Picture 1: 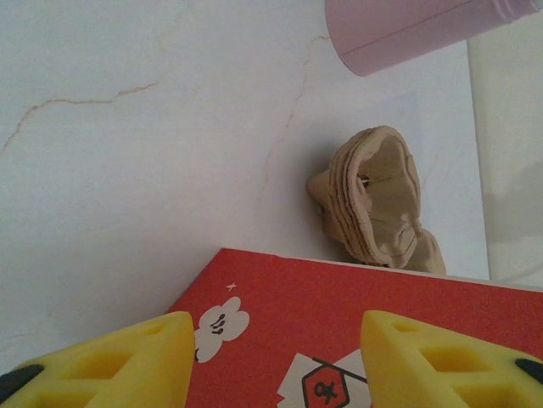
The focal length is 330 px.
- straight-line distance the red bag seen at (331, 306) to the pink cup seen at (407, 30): 26 centimeters
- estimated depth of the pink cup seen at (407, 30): 29 centimeters
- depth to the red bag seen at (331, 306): 16 centimeters
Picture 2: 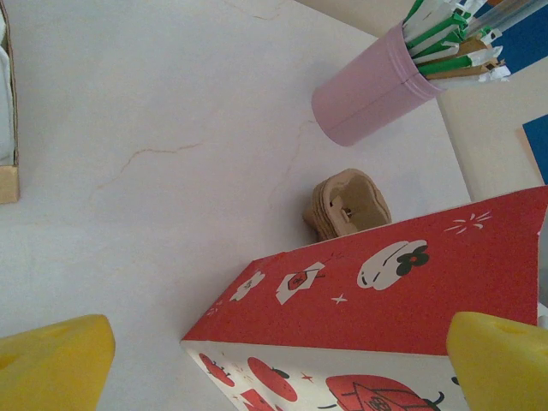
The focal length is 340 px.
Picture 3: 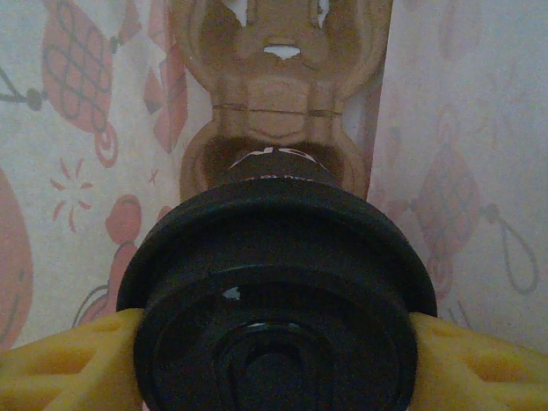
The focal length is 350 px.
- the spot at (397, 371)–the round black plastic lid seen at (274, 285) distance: 4 centimeters
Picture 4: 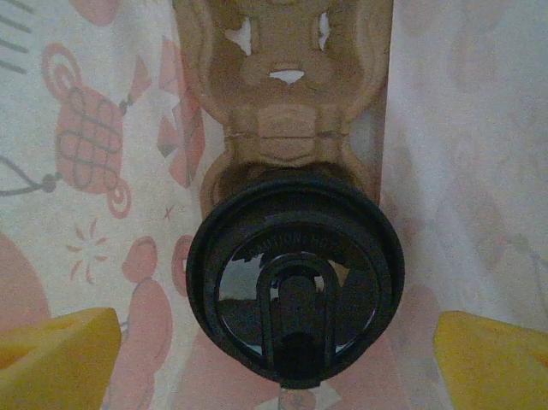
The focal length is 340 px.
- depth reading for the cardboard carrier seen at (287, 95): 20 centimeters
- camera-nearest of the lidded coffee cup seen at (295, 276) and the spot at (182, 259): the lidded coffee cup seen at (295, 276)
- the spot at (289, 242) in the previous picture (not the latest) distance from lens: 7 centimeters
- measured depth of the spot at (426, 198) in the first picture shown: 48 centimeters
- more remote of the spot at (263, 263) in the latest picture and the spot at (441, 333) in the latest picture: the spot at (263, 263) in the latest picture
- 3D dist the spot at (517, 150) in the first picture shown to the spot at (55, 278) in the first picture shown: 75 centimeters
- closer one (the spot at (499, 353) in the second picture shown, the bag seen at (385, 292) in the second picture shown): the spot at (499, 353) in the second picture shown
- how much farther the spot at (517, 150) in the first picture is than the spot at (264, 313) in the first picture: 45 centimeters
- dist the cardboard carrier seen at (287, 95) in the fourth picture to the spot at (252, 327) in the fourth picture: 13 centimeters
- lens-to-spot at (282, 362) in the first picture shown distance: 14 centimeters
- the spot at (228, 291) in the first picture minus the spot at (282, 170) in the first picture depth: -8 centimeters
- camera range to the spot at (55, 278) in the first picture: 17 centimeters
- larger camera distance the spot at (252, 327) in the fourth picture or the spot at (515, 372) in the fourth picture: the spot at (252, 327) in the fourth picture
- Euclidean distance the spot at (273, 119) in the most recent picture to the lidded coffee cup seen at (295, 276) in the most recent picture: 10 centimeters
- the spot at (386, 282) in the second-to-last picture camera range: 8 centimeters
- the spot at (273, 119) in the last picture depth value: 19 centimeters
